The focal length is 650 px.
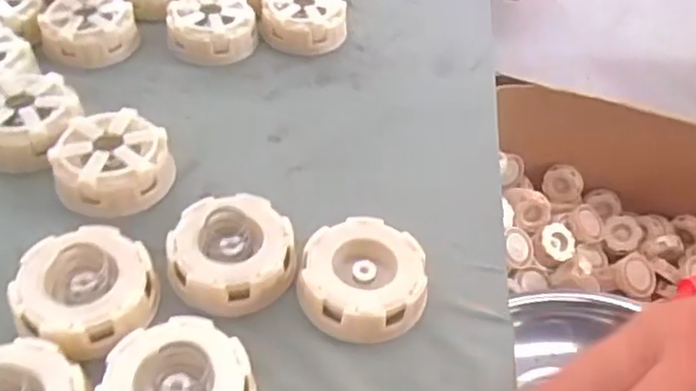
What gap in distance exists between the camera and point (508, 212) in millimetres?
1001

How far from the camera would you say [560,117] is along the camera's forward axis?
0.986 m

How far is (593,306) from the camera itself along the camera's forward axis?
823 millimetres

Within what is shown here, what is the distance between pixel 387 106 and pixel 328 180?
0.078 metres

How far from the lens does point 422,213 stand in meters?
0.371

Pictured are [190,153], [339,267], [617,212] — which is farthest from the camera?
[617,212]

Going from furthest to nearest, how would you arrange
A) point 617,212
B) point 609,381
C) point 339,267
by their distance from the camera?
point 617,212
point 339,267
point 609,381

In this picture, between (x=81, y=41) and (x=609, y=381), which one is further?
(x=81, y=41)

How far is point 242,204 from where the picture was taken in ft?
1.095

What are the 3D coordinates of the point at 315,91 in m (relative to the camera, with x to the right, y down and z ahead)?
(-0.022, -0.070, 0.433)

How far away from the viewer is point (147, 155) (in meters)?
0.344

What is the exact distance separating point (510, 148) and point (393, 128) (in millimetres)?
665

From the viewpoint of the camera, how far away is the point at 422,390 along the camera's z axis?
0.289m

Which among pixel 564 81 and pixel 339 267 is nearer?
pixel 339 267

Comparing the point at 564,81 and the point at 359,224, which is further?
the point at 564,81

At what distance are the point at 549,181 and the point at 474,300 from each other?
77.5 centimetres

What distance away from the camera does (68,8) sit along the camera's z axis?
42.8cm

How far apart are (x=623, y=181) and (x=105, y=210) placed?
0.907 metres

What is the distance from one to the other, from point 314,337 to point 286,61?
0.224 m

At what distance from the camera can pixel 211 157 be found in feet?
1.262

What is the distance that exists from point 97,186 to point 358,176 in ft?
0.481

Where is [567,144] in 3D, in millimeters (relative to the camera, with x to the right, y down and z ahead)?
(344, -80, 1019)

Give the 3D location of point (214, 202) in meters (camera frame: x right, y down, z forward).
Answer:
(-0.068, 0.004, 0.332)
